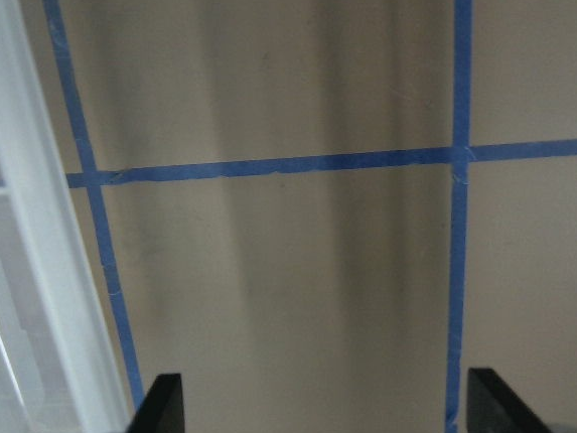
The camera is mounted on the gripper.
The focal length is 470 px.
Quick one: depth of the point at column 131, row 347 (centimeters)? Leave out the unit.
34.9

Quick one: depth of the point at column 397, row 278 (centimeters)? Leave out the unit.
31.6

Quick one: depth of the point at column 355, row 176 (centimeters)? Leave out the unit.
29.6

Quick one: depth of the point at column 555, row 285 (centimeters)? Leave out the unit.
31.0

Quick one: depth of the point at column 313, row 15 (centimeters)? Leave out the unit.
26.8

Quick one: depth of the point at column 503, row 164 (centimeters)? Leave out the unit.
28.8

